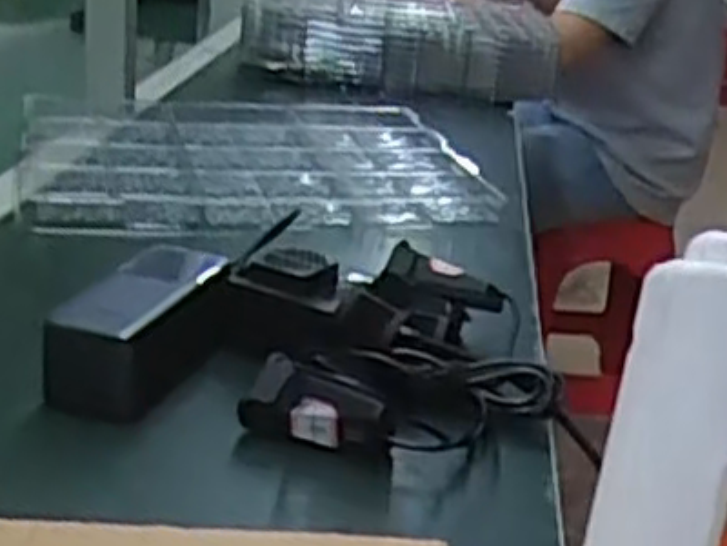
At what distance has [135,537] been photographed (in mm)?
511

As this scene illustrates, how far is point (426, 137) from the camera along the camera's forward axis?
1.18 meters

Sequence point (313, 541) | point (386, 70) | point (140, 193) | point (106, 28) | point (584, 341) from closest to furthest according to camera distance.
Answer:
1. point (313, 541)
2. point (140, 193)
3. point (106, 28)
4. point (386, 70)
5. point (584, 341)

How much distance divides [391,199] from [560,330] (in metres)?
1.49

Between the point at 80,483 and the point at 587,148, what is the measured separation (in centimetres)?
155.2

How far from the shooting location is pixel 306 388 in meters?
0.60

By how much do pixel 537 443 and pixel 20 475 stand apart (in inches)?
10.32

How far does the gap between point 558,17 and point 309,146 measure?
2.473ft

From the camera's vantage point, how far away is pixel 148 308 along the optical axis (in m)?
0.64

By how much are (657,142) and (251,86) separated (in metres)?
1.00

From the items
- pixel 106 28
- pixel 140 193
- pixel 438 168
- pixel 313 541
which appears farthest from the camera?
pixel 106 28

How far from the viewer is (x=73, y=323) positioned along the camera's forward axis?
24.36 inches

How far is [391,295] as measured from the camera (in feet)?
2.06

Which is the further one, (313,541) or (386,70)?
(386,70)

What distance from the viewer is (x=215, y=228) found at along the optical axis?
92.7 cm

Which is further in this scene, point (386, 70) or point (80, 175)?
point (386, 70)

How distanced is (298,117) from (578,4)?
703 mm

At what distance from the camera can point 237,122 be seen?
46.85 inches

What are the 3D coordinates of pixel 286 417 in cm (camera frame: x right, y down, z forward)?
(-3.9, 7.4, 61.3)

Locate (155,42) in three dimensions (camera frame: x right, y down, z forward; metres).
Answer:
(-0.348, -0.387, 2.033)

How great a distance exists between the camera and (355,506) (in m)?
0.59

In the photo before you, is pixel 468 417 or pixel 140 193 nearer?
pixel 468 417

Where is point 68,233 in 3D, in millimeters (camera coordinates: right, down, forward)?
(-211, -28, 877)
